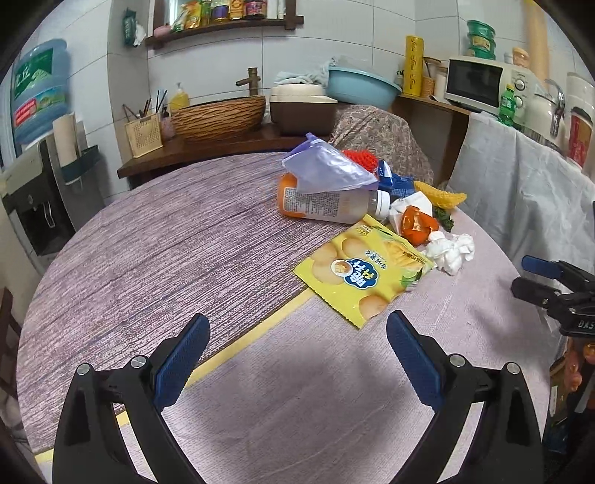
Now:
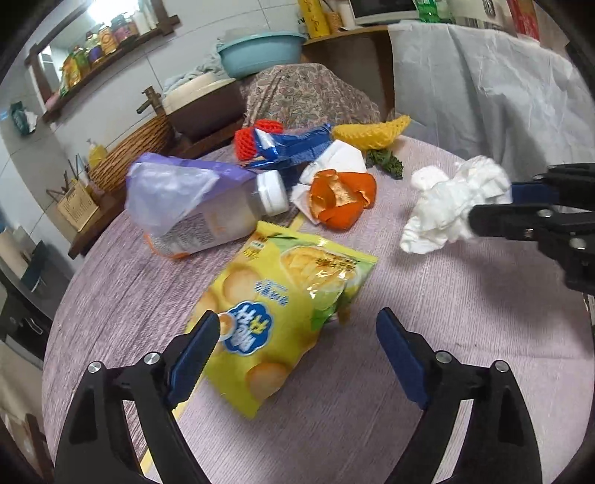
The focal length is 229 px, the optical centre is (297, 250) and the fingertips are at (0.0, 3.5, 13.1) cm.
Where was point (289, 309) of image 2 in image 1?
[387, 271]
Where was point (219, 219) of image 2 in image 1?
[349, 204]
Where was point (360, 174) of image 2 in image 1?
[431, 218]
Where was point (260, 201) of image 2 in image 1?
[375, 207]
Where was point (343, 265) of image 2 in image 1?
[418, 260]
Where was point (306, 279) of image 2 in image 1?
[396, 259]
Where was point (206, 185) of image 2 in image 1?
[369, 180]
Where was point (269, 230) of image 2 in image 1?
[374, 223]
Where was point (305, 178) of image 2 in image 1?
[396, 205]
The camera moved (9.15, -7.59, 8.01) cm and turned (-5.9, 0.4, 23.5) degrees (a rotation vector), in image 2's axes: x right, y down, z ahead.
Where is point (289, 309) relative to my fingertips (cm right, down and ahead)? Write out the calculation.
Same point in image 1: (387, 271)
Lens distortion: small
Corrected for the turn = (387, 271) rotated by (5.9, -0.4, -23.5) degrees = (382, 211)
Shift in y = 211 - 309 = -98 px
Pixels from centre = 211 - 250 = -39 px
Depth = (focal length * move down - pixels from centre * move ahead) / shift = (229 * (-7.59) - (-39) * 8.01) / (-98) = (-1738.11 - (-312.39)) / (-98) = -1425.72 / (-98) = 14.5 cm
Right of the camera = (x - centre x) * depth / focal length = (289 - 297) * 14.5 / 229 = -0.5 cm
Down from the camera = (y - centre y) * depth / focal length = (309 - 250) * 14.5 / 229 = 3.7 cm
Offset = (right, down, depth) - fingertips = (-0.5, 3.7, 14.5) - (0.0, 3.5, 13.1) = (-0.5, 0.2, 1.4) cm
Would the fingertips close on that exact spot? maybe
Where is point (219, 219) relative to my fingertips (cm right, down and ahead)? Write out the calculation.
Same point in image 1: (349, 204)
Lens distortion: small
Corrected for the turn = (349, 204) rotated by (5.9, -0.4, -23.5) degrees = (321, 162)
Shift in x = 321 - 219 = 102 px
Pixels from centre = 321 - 297 = 24 px
Depth = (focal length * move right - pixels from centre * move ahead) / shift = (229 * 9.15 - 24 * 8.01) / 102 = (2095.35 - 192.24) / 102 = 1903.11 / 102 = 18.7 cm
Right of the camera: about -6.7 cm
Down from the camera: about -2.6 cm
Offset = (right, down, depth) - fingertips = (-6.7, -2.6, 18.7) - (0.0, 3.5, 13.1) = (-6.7, -6.1, 5.6) cm
Would the fingertips close on that exact spot? no
